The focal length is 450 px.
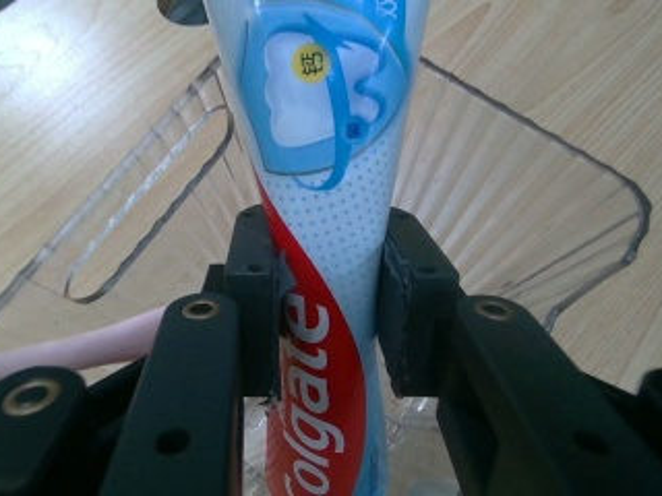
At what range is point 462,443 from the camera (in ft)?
0.234

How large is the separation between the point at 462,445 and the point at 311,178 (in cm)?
5.1

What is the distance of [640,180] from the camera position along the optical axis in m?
0.216

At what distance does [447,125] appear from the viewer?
8.85 inches

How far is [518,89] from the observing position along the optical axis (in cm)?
23.3

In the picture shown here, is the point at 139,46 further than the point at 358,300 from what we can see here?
Yes

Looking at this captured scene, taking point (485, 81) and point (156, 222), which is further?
point (485, 81)

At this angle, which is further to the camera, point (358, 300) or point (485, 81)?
point (485, 81)

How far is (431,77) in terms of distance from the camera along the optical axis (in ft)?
0.772

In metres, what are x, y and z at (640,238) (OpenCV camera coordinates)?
(0.133, -0.004, 0.205)

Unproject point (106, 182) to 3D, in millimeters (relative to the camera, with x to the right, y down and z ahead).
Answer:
(-110, -32, 210)

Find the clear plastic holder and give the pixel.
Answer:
[580,195]

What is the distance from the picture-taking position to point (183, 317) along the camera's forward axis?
71 mm

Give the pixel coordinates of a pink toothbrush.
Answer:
(11, 366)

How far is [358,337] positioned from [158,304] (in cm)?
12.8

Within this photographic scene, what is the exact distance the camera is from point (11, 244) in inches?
7.78

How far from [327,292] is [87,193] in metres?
0.172

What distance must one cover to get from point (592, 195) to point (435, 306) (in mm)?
168

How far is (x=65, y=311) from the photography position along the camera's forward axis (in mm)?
187
